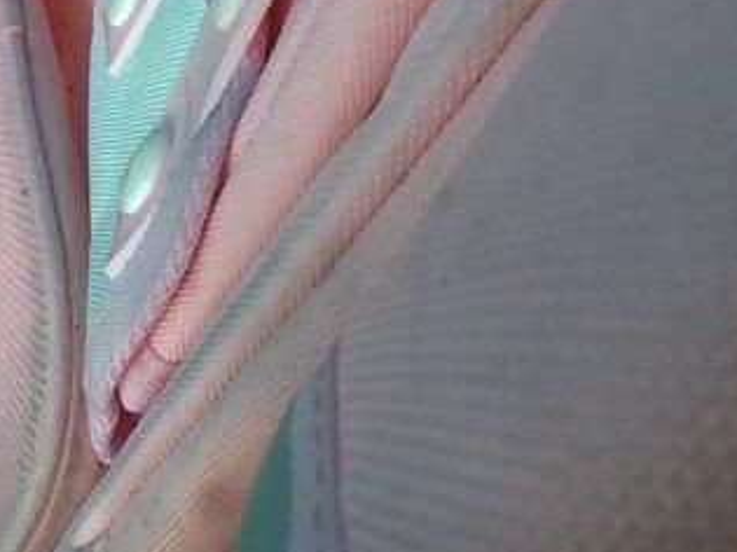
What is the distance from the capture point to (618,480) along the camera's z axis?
0.049 metres

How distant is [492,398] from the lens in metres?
0.054

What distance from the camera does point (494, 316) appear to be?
5.5 cm

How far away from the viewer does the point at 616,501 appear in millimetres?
49

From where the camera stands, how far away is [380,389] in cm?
5.9

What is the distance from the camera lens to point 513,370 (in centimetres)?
5.4

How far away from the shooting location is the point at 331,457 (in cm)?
6.0

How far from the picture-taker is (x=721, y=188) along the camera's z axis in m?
0.049
